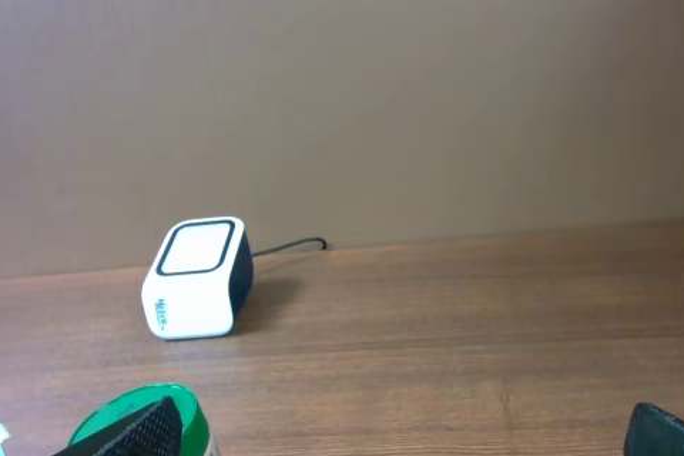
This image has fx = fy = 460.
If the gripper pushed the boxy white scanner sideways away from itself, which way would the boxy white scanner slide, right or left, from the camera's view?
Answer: Left
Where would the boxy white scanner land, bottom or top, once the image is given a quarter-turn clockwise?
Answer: Top
